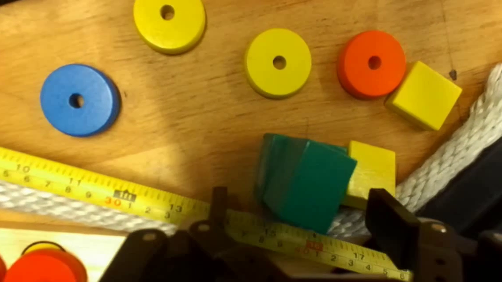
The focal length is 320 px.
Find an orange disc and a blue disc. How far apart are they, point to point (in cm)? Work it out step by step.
Orange disc: at (372, 63), depth ~ 18.1 cm
Blue disc: at (80, 99), depth ~ 17.5 cm
Offset across the image ~ 16.2 cm
Depth offset = 18.1 - 17.5 = 0.6 cm
Total distance = sqrt(offset across the image**2 + depth offset**2) = sqrt(16.2**2 + 0.6**2) = 16.2 cm
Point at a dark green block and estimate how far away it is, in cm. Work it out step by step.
Location: (309, 172)
Edge pixels: (287, 222), (317, 142)
Apparent span = sqrt((317 - 287)**2 + (222 - 142)**2) = 85 px
Physical span ~ 3.5 cm
Depth = focal length * physical span / apparent span = 320 * 3.5 / 85 = 13.2 cm
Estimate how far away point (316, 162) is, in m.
0.131
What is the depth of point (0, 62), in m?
0.171
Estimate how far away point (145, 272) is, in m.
0.099
